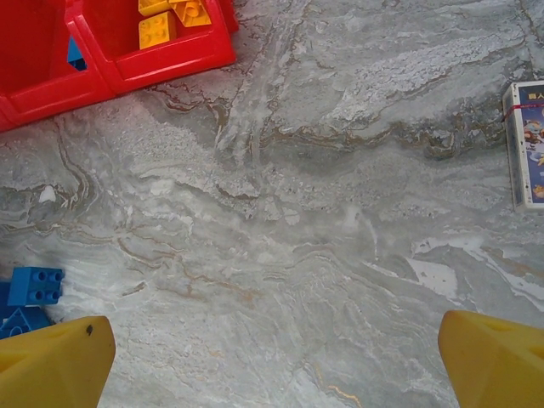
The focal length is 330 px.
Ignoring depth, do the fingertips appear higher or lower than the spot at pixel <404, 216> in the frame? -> In the frame, the fingertips appear lower than the spot at pixel <404, 216>.
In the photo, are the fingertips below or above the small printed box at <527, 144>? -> The fingertips appear below the small printed box at <527, 144> in the photo.
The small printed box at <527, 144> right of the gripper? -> Yep
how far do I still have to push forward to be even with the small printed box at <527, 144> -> The small printed box at <527, 144> is 14.0 centimeters ahead.
